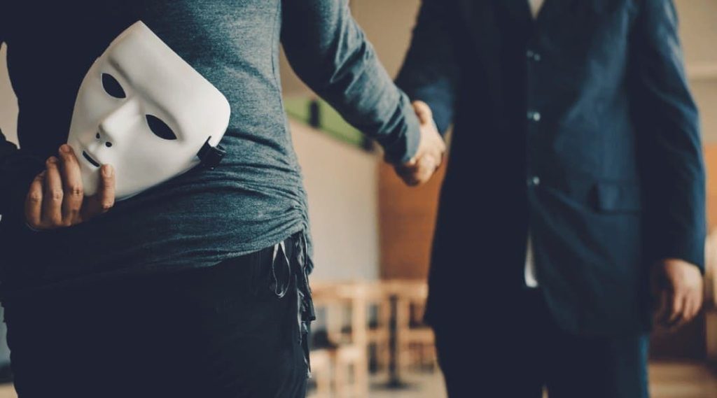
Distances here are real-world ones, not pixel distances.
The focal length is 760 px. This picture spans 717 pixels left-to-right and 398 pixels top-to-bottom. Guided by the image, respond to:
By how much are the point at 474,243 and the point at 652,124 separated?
1.31 ft

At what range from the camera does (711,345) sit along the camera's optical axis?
834 cm

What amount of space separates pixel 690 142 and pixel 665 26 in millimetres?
228

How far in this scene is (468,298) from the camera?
4.76 feet

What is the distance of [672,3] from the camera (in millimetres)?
1516

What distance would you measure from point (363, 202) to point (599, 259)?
798 cm

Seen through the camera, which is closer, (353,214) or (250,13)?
(250,13)

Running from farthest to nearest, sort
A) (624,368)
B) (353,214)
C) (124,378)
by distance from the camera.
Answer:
(353,214)
(624,368)
(124,378)

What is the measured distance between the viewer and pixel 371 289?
6961 mm

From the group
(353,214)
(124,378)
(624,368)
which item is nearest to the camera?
(124,378)

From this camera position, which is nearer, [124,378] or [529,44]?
[124,378]

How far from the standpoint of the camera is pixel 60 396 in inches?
30.1

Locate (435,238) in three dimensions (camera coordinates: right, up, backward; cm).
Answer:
(16, -8, -154)

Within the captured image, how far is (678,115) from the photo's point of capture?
141 centimetres

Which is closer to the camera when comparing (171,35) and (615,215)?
(171,35)

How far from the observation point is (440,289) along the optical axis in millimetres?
1490

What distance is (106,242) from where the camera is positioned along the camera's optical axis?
29.8 inches

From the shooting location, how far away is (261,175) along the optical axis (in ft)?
2.68

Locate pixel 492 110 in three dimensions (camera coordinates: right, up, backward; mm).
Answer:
(262, 172, -1483)

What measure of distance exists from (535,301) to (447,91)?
1.50 feet

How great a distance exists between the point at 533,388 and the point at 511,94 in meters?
0.56

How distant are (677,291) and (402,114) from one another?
2.01ft

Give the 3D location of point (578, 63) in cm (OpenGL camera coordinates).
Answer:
(42, 26, -144)
